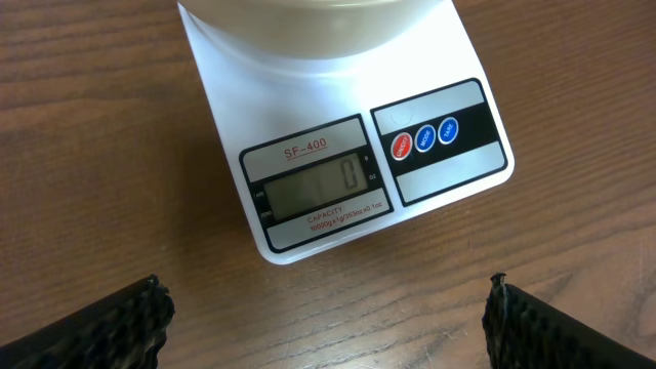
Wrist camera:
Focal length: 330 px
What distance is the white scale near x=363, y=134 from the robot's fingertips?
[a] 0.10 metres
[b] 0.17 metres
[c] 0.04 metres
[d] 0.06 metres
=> a
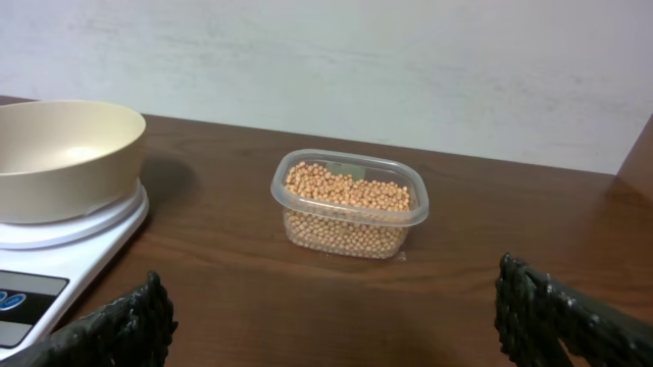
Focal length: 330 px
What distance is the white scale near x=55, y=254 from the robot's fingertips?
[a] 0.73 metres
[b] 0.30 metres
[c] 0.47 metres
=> b
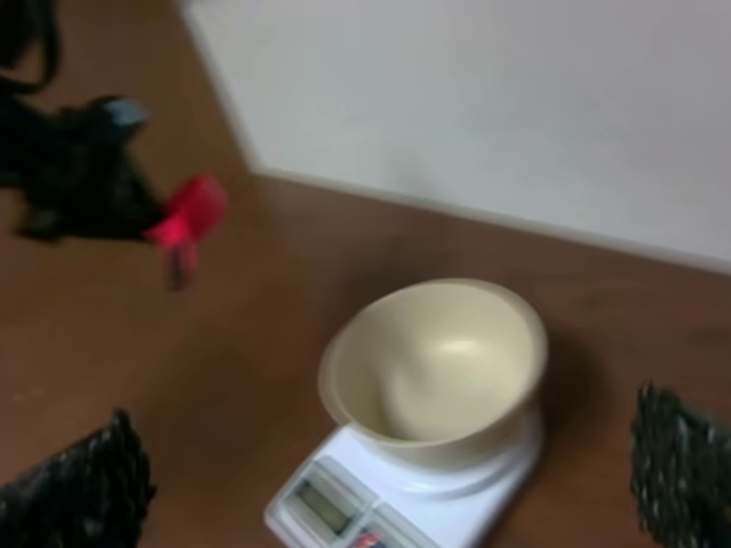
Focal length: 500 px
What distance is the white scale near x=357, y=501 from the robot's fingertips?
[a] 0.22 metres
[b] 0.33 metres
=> b
